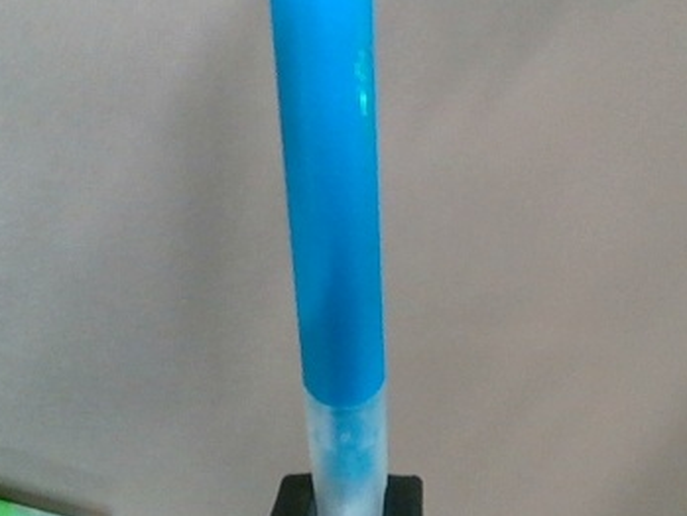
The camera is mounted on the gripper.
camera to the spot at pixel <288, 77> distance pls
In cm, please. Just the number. 10
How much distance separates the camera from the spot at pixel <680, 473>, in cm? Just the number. 37
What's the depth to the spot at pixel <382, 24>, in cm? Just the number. 24
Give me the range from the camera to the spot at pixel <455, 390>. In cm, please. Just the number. 32
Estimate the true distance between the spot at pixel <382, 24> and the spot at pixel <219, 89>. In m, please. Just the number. 0.06
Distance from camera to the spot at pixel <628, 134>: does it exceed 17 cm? yep
